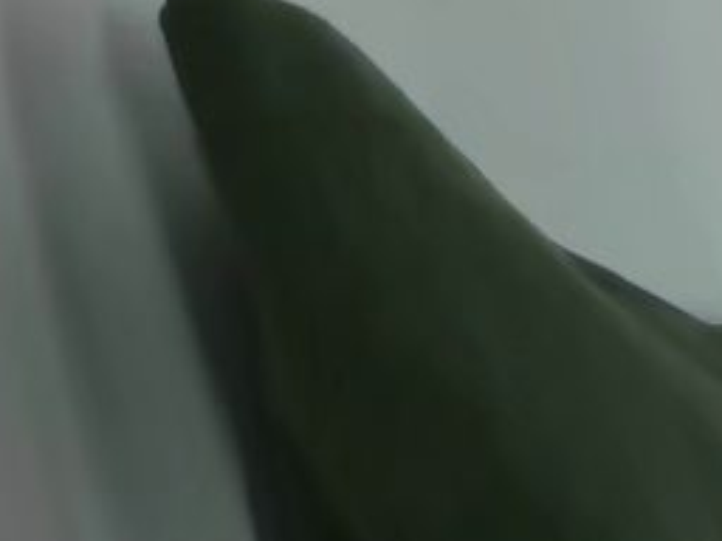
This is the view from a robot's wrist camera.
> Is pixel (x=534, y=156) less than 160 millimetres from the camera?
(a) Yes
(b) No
b
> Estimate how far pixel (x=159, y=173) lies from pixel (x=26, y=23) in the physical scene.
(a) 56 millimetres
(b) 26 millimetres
b
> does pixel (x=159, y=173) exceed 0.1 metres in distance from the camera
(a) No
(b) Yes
b
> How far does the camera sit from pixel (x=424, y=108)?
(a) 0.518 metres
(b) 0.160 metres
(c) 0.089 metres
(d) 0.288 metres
d
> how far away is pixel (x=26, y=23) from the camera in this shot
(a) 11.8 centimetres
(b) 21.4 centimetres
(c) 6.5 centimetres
b
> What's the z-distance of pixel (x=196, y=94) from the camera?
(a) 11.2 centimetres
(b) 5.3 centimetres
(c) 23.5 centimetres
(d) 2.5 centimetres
c
